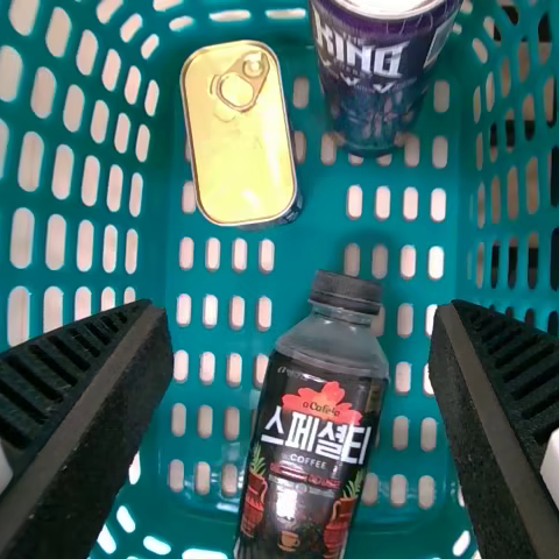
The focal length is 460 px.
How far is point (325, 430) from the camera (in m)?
0.224
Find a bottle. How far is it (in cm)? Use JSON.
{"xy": [313, 438], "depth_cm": 22.4}
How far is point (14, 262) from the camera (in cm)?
19.1
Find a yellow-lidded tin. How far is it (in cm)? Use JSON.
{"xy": [240, 133], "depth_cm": 24.7}
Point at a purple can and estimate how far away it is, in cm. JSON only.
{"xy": [382, 76], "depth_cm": 17.5}
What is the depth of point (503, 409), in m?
0.082
